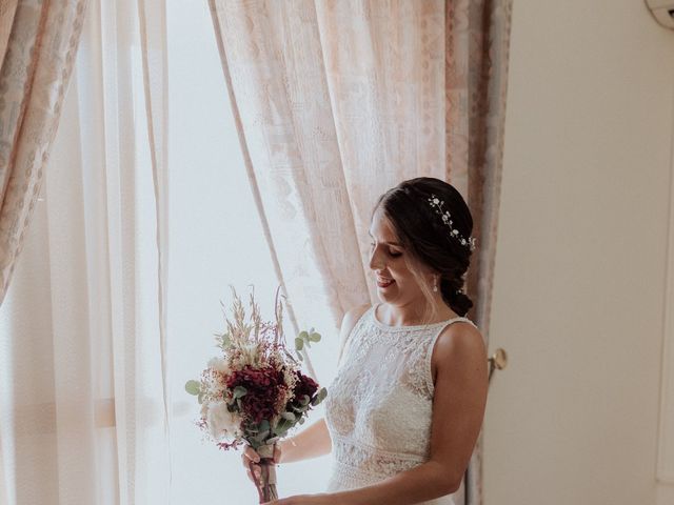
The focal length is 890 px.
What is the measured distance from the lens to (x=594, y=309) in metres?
3.66

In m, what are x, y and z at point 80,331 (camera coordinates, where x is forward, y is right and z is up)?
(2.03, -0.59, -0.18)

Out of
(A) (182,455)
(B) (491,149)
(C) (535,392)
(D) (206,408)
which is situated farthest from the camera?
(C) (535,392)

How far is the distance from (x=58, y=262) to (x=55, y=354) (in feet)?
0.68

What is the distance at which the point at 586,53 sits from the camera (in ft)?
11.4

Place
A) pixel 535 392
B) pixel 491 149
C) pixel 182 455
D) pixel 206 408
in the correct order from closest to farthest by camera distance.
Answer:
1. pixel 206 408
2. pixel 182 455
3. pixel 491 149
4. pixel 535 392

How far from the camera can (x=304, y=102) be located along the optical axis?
2.35 metres

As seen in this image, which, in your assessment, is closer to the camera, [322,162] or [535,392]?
[322,162]

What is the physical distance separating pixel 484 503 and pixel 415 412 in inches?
49.1

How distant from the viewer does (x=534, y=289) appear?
3.34m

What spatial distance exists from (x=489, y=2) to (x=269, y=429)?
5.22ft

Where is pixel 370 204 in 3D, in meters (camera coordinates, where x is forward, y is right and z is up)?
(2.52, 0.09, 0.14)

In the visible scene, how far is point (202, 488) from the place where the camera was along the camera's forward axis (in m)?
2.39

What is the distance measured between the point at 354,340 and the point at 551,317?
1.32m

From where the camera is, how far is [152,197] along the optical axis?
83.1 inches

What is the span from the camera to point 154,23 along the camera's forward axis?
2072 millimetres

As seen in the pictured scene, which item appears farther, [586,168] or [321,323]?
[586,168]

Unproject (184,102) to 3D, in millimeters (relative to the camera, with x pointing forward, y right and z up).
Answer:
(2344, -402, 396)

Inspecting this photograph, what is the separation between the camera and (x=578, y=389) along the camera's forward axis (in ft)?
11.9

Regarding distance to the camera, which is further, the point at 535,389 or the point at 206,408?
the point at 535,389

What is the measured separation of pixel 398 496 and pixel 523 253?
1.48m

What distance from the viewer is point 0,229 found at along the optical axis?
1.78m

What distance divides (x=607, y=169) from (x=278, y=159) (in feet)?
5.96
